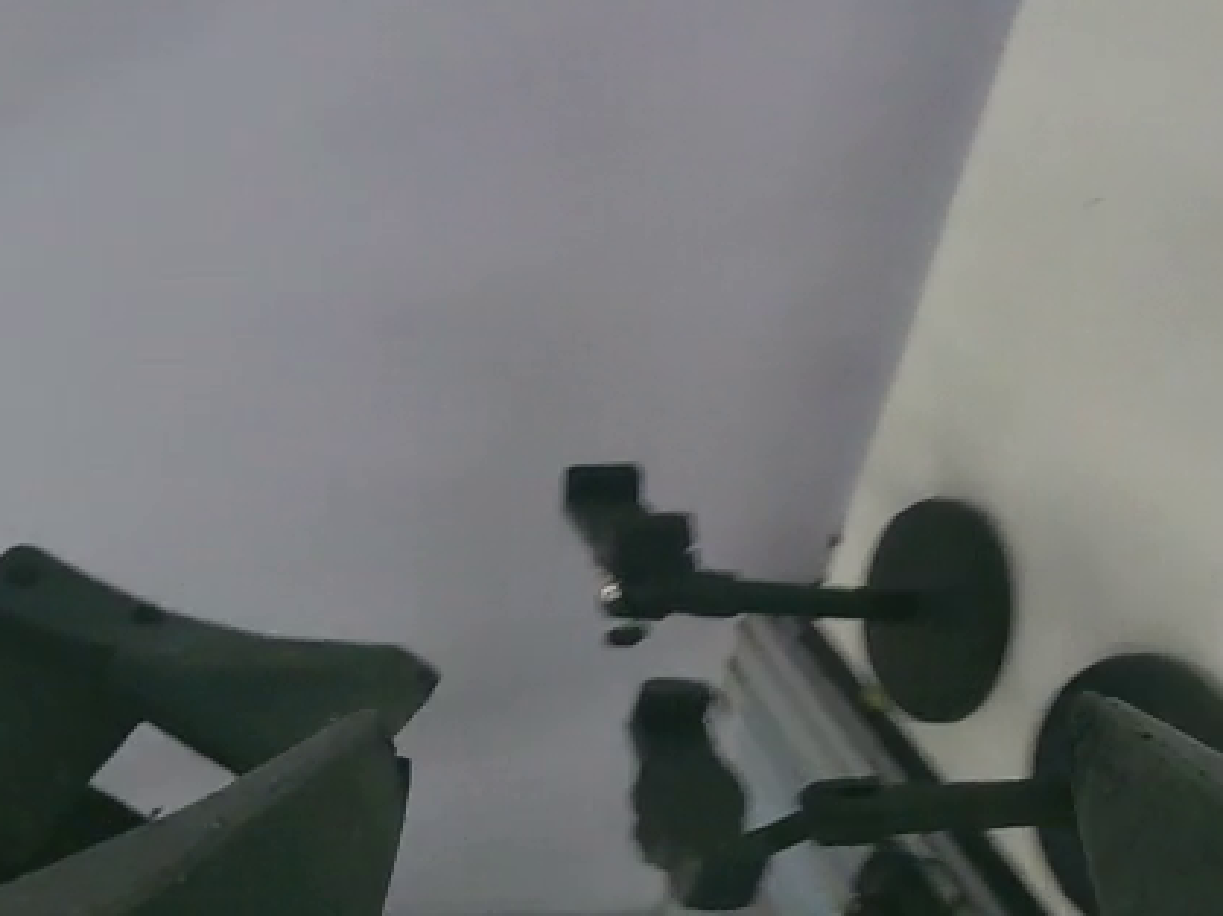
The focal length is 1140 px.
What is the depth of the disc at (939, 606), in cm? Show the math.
True size ≈ 10.8 cm
Edge pixels: (939, 500), (939, 722)
Size in pixels = 722 − 500 = 222 px
Depth = focal length × true size ÷ size in pixels = 1140 × 10.8 ÷ 222 = 55.5 cm
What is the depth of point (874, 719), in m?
0.638
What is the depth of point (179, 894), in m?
0.090
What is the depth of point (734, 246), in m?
0.634
